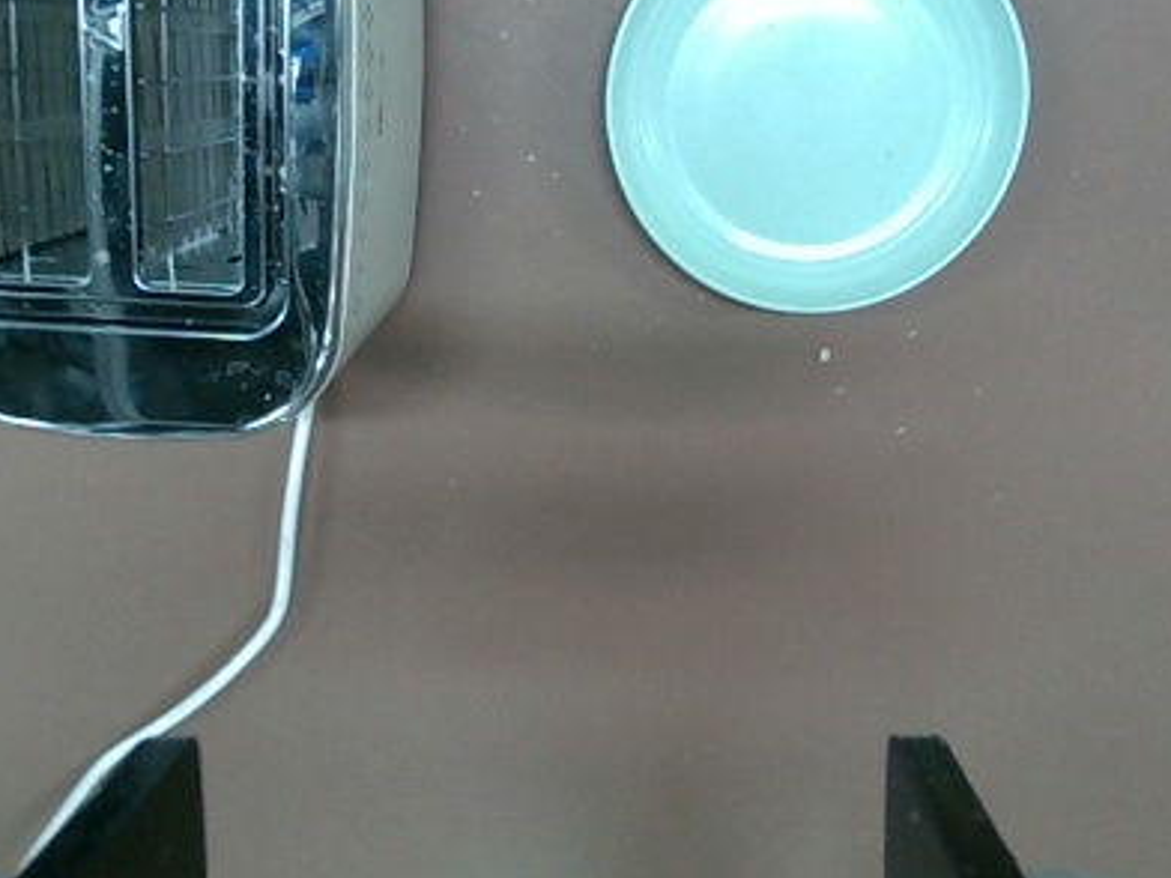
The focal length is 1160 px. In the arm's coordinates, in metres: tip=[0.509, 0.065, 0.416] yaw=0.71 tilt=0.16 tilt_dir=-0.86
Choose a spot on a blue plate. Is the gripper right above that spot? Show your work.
Blue plate: at (822, 73)
Spot straight below the gripper: (599, 239)
Error right in the picture ≈ 0.108 m
Error up in the picture ≈ 0.080 m
Picture right, in the arm's axes = (cos(yaw), sin(yaw)) = (cos(0.71), sin(0.71)) = (0.758, 0.652)
Picture up, in the arm's axes = (-sin(yaw), cos(yaw)) = (-0.652, 0.758)
Move = error right * picture right + error up * picture up = 0.108 * (0.758, 0.652) + 0.080 * (-0.652, 0.758) = (0.030, 0.131) m
Goal = tip + move = (0.509, 0.065) + (0.030, 0.131) = (0.539, 0.196) m
Distance to move = sqrt(0.030^2 + 0.131^2) = 0.134 m
Lined up (within 0.02 m)? 0.134 >= 0.02, so no
